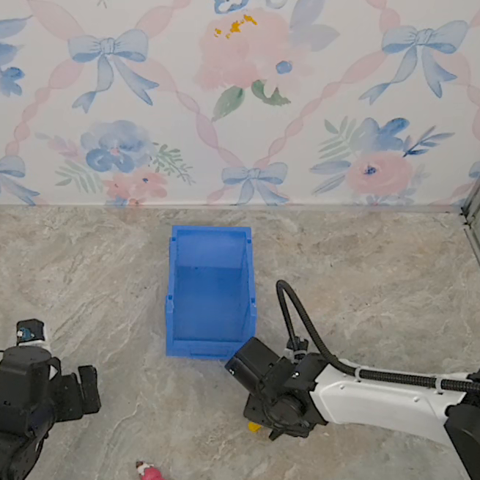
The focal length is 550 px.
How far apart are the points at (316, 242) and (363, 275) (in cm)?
12.3
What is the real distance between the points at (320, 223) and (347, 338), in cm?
29.2
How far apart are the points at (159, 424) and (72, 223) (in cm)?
50.1
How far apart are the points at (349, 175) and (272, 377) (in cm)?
63.5
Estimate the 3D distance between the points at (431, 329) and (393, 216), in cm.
29.2
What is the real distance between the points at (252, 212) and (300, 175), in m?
0.133
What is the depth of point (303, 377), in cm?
68.0
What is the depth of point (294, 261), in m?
1.134
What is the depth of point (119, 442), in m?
0.898
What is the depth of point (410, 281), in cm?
110.3
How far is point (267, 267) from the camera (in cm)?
113.1
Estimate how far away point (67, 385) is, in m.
0.751
